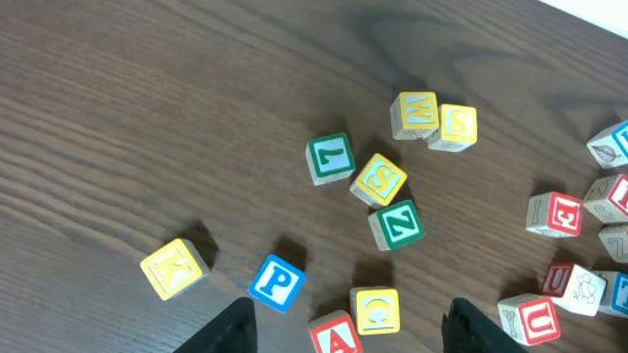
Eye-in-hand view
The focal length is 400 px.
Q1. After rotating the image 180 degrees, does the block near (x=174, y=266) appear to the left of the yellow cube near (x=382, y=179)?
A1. no

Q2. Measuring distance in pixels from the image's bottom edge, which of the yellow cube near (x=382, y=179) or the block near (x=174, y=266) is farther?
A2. the yellow cube

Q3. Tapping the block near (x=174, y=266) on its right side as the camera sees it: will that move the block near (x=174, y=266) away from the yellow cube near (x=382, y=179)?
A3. yes

